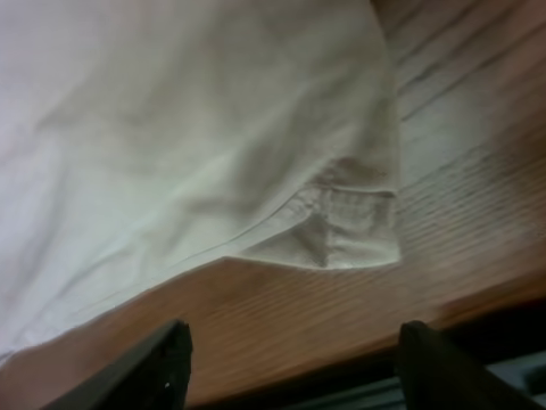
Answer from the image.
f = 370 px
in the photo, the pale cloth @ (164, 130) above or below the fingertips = Above
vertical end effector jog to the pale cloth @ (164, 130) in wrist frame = Up: 3.7 cm
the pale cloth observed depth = 14.5 cm
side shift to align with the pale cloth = Left: 5.1 cm
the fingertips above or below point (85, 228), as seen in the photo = Below
